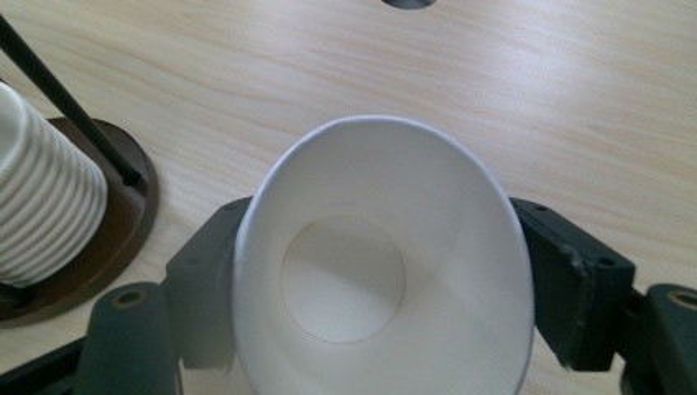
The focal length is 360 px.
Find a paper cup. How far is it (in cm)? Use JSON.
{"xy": [383, 282], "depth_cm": 13.9}
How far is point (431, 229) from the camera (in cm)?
10.9
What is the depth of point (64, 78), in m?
0.220
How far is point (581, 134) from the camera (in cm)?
20.6
